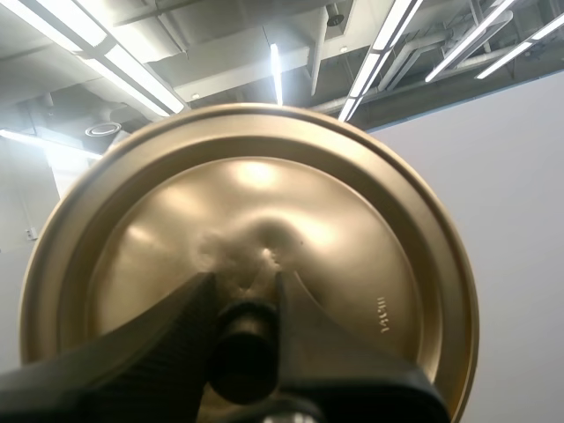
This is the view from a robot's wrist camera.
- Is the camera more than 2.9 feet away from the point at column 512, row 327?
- no
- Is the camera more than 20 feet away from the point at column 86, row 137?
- no
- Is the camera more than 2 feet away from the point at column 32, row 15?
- yes
